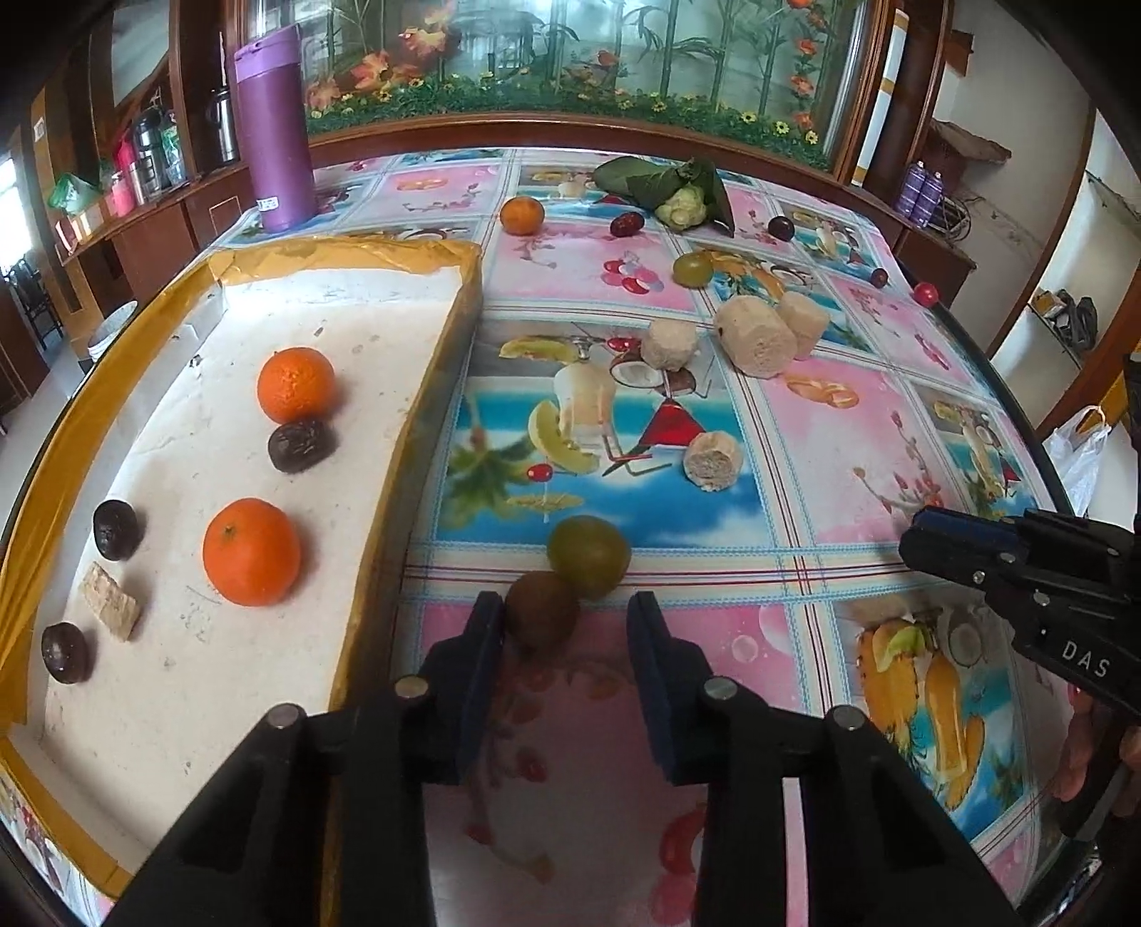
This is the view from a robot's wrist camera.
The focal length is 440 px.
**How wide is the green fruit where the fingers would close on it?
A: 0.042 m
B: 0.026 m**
B

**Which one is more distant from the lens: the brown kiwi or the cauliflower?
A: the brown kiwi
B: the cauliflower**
B

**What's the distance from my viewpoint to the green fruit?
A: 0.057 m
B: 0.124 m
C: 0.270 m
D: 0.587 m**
B

